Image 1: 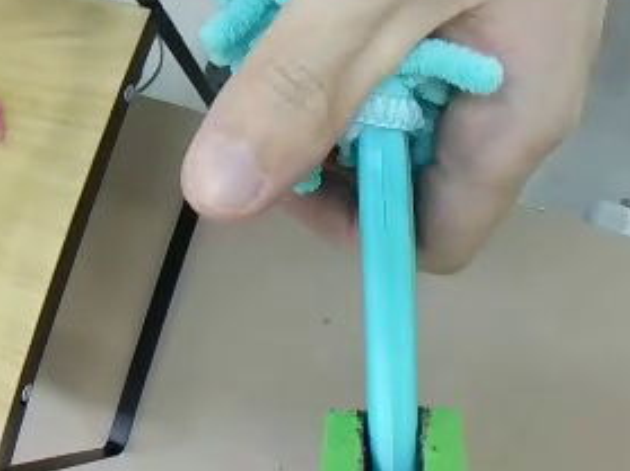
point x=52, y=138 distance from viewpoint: 32.6 cm
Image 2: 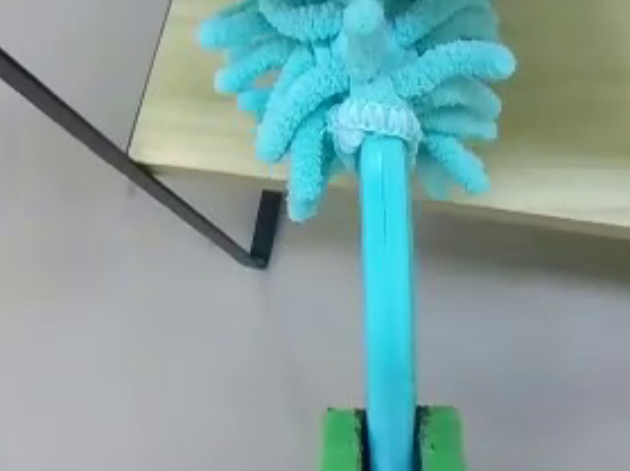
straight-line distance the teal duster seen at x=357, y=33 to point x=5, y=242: 40.6 cm
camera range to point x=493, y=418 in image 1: 45.7 cm
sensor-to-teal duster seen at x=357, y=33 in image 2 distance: 14.9 cm
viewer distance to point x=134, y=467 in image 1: 46.0 cm
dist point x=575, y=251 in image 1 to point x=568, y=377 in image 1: 7.4 cm
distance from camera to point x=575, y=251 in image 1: 46.8 cm
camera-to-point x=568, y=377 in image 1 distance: 45.4 cm
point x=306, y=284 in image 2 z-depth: 43.1 cm
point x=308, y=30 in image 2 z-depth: 15.4 cm
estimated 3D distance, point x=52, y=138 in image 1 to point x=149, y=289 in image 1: 16.8 cm
